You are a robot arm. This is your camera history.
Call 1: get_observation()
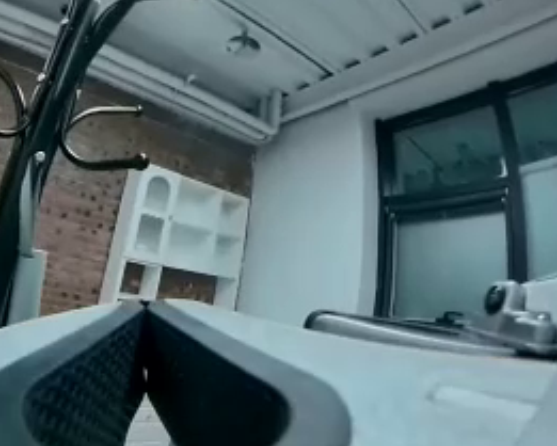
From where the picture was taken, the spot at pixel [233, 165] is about 303 cm away.
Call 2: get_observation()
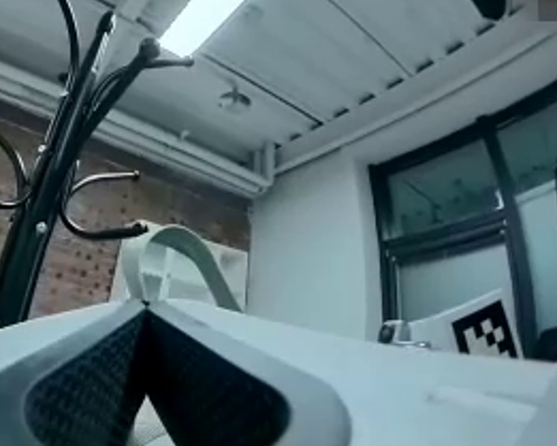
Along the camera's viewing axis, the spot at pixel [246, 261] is 279 cm out.
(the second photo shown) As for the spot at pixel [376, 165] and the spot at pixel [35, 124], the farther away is the spot at pixel [376, 165].
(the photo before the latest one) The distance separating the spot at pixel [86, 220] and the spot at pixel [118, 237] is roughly 27 cm.
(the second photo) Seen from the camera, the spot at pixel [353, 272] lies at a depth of 245 cm.
